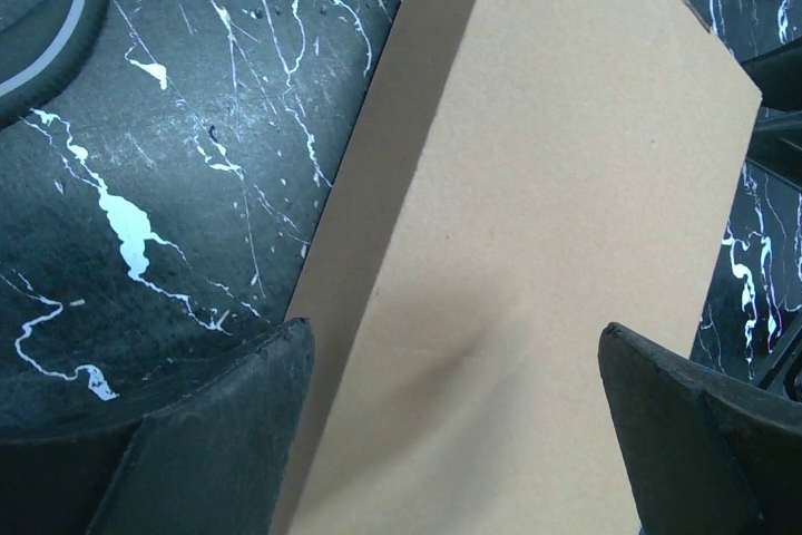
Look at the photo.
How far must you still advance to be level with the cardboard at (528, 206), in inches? 1.9 inches.
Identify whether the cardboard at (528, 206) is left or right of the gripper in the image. Right.
